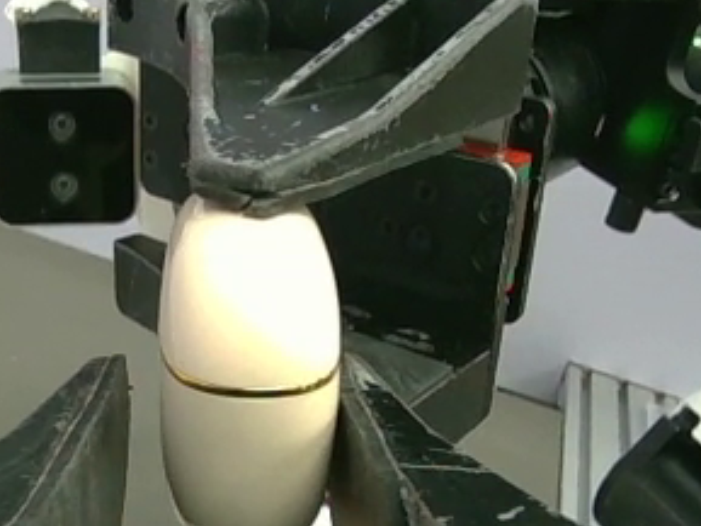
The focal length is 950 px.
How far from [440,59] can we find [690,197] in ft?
0.529

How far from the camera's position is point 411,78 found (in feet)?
0.506

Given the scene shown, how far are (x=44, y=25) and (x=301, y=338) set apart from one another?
17.9cm

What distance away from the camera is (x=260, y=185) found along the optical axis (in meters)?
0.123

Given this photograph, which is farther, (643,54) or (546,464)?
(546,464)

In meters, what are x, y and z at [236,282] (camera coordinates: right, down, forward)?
(-0.014, 0.002, 0.115)

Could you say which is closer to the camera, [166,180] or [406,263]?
[406,263]

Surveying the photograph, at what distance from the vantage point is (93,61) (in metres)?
0.262

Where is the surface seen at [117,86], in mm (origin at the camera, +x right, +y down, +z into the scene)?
(-65, -49, 257)

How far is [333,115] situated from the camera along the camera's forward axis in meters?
0.149

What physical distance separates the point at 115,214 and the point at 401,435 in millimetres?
180

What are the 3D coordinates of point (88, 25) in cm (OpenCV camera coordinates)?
(-7.4, -6.8, 26.1)

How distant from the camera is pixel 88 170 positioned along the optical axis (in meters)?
0.263

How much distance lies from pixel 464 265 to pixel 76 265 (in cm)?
63.4

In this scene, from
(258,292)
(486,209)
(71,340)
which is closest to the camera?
(258,292)

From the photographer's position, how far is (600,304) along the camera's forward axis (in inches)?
31.71

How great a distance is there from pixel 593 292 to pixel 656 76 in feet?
1.746

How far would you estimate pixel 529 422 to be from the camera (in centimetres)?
75.2

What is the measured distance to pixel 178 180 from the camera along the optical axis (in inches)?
9.20

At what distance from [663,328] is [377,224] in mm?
648

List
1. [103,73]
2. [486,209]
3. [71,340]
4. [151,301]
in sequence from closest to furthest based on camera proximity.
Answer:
[486,209]
[151,301]
[103,73]
[71,340]

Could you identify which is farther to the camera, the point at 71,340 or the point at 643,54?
the point at 71,340

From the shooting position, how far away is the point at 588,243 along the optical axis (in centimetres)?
78.7
